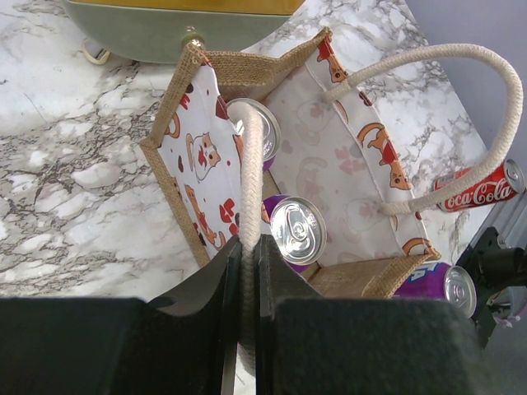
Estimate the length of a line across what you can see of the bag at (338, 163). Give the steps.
Real span ≈ 28.8 cm
Edges: (142, 141), (481, 179)
Span in the image = √((481 − 142)² + (179 − 141)²) = 341 px
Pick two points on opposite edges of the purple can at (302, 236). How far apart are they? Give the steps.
Real span ≈ 5.6 cm
Edges: (282, 195), (314, 261)
Span in the image = √((314 − 282)² + (261 − 195)²) = 73 px
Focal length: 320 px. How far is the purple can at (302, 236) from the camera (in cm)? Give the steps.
Distance = focal length × real span ÷ span in the image = 320 × 5.6 ÷ 73 = 24.5 cm
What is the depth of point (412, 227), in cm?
27.2
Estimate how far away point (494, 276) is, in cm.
53.4
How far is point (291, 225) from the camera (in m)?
0.248
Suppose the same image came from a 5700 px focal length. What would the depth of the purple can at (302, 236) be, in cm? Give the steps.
Distance = focal length × real span ÷ span in the image = 5700 × 5.6 ÷ 73 = 437.3 cm
